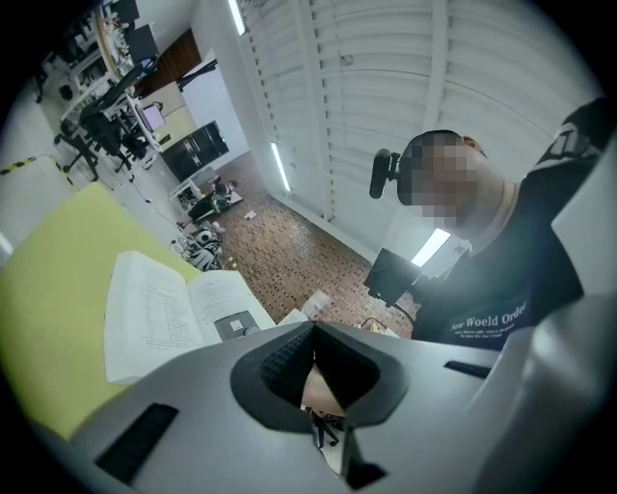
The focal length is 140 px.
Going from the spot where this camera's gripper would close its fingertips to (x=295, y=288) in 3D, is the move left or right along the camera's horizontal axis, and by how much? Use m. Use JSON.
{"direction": "left", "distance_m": 0.321}

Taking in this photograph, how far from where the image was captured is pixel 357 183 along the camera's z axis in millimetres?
2318

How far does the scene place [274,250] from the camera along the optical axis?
10.710 ft

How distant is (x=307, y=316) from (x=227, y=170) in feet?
25.864

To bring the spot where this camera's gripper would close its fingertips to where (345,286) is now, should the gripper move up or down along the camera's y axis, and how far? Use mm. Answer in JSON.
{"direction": "down", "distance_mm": 636}

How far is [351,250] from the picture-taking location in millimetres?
3022

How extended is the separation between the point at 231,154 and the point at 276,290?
8437 millimetres

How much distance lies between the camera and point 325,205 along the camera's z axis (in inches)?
125.72

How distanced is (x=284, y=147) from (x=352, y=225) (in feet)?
7.892

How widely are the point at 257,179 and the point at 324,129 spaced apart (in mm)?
4064

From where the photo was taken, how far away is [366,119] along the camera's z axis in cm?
140.9

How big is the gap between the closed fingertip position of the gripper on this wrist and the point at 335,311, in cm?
254.9

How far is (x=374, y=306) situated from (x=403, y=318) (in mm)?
567

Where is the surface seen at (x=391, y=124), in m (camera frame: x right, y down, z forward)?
(0.930, -1.447, 1.259)

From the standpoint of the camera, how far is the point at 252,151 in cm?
331.8

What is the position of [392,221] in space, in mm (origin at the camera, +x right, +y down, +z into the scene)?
(1260, -432, 2076)

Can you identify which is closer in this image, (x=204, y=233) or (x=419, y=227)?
(x=419, y=227)

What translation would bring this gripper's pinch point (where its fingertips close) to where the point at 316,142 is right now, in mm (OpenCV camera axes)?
(70, -1783, 1935)

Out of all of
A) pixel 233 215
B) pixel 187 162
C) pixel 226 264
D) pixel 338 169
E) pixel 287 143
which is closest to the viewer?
pixel 338 169

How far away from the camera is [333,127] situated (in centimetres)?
183.4

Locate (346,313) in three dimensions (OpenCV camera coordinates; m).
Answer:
(0.598, 1.106, 2.358)

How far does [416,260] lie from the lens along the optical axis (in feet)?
6.103

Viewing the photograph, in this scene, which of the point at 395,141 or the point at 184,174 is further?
the point at 184,174

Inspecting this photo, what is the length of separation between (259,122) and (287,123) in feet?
2.564

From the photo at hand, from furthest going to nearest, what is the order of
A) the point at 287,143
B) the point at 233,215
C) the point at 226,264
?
the point at 233,215 → the point at 226,264 → the point at 287,143

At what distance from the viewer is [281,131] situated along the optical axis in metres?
2.645
